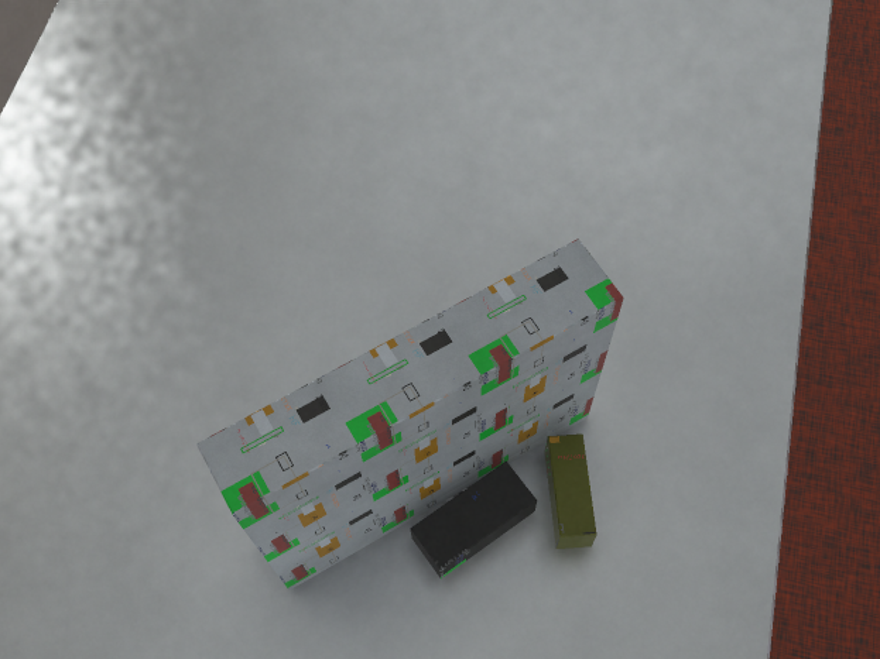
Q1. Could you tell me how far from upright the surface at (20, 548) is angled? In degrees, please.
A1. 90

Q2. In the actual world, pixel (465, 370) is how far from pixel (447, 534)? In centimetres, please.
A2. 15.2

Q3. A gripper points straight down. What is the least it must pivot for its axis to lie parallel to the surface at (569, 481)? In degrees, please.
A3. 90

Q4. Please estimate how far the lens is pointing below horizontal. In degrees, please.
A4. 64

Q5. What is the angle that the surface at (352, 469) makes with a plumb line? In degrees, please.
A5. 0

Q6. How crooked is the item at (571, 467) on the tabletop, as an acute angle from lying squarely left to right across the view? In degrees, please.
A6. 86

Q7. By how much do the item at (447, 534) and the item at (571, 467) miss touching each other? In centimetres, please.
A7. 1.0

